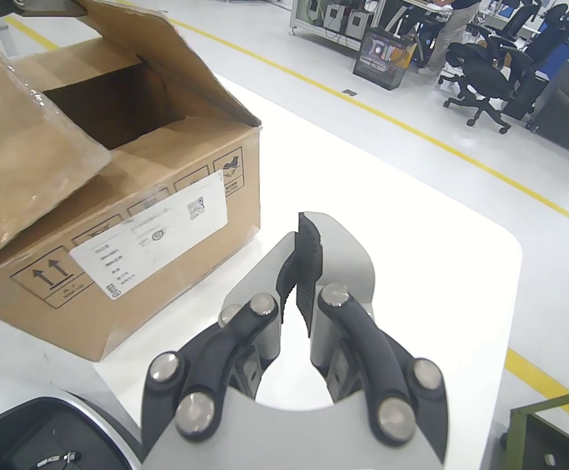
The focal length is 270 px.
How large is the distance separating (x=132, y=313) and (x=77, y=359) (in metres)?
0.757

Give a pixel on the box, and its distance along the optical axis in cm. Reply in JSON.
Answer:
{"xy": [139, 195], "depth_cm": 20.3}

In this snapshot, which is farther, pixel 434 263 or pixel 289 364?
pixel 434 263

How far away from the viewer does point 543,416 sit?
84.1 cm

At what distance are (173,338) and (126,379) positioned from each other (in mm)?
55

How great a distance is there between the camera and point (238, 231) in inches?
13.41

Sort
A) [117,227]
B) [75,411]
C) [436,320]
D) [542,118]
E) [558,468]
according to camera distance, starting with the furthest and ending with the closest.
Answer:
[542,118] > [558,468] > [75,411] > [436,320] > [117,227]

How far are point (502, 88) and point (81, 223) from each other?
129.53 inches

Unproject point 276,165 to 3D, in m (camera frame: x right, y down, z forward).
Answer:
(-0.021, -0.133, 0.521)

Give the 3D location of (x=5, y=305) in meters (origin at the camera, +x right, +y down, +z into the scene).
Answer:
(-0.177, 0.045, 0.165)

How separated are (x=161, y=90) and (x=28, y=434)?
26.59 inches

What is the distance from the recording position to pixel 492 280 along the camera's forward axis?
401 mm

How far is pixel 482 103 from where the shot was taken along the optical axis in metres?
2.367

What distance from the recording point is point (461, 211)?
496 millimetres

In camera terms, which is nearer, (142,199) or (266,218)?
(142,199)

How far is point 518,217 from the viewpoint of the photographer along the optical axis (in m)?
1.587

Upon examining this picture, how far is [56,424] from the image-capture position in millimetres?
507

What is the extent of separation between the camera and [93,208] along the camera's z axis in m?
0.187
